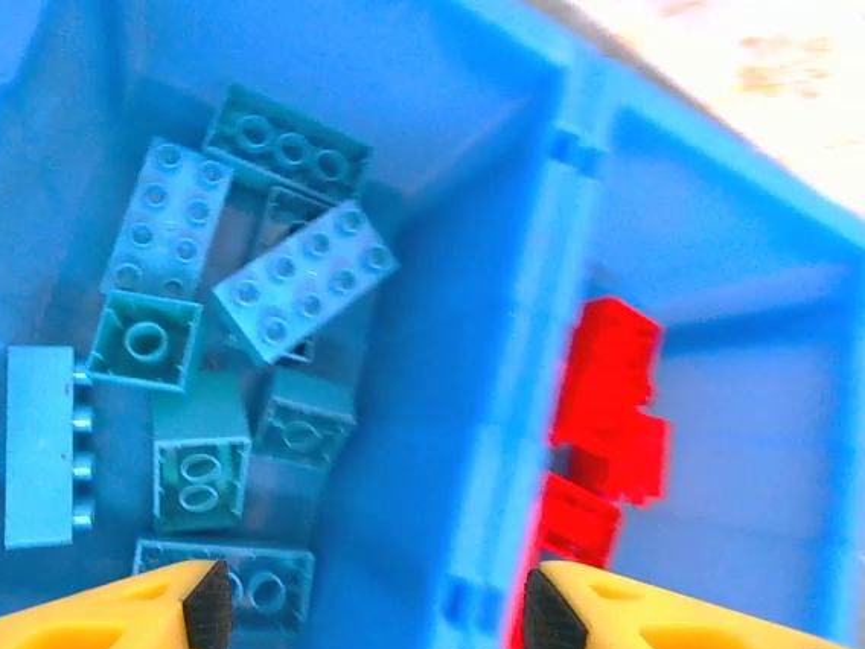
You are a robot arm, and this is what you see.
<question>Would the small blue brick near (175, 204) survive a crop that discards everything to the right of the gripper?</question>
<answer>yes</answer>
<question>If an object at the centre and the larger blue brick near (271, 579) were listed from right to left, would the larger blue brick near (271, 579) be listed after or before the centre object?</question>
<answer>after</answer>
